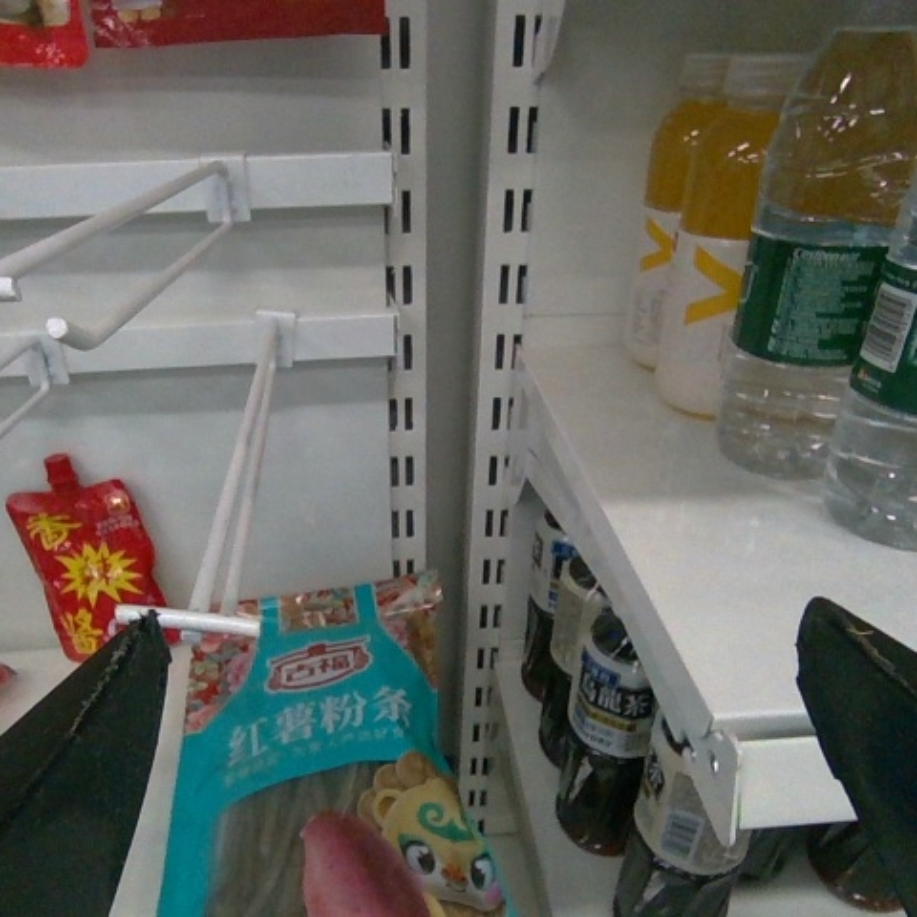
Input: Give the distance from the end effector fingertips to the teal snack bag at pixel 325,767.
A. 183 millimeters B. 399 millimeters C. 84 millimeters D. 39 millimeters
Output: B
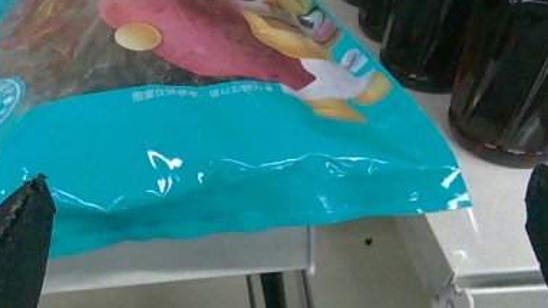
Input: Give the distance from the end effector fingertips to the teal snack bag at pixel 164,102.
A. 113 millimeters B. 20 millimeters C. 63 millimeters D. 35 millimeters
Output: A
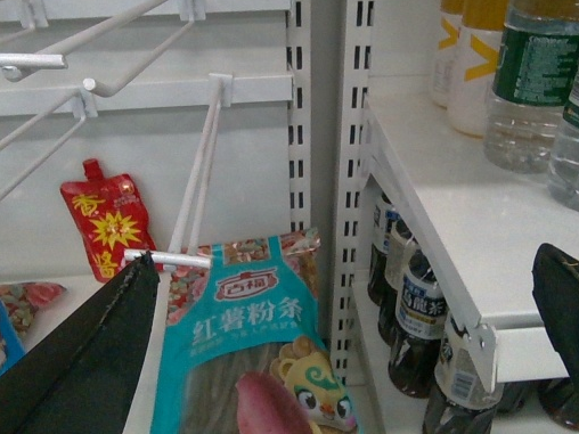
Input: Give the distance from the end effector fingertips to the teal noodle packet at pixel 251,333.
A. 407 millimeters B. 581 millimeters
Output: A
